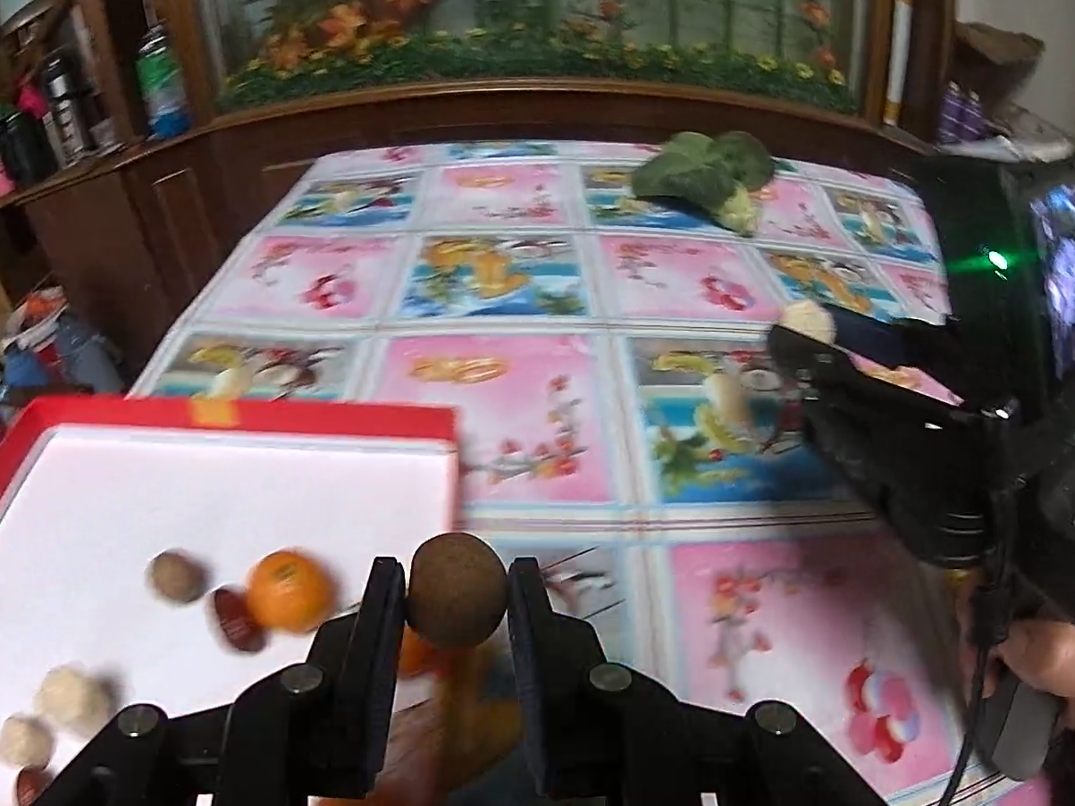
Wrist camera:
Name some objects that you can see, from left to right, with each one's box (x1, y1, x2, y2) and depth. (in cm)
black thermos: [42, 50, 96, 164], 113.2 cm
green plastic bottle: [136, 22, 191, 139], 100.6 cm
green leafy vegetable: [632, 132, 775, 236], 41.0 cm

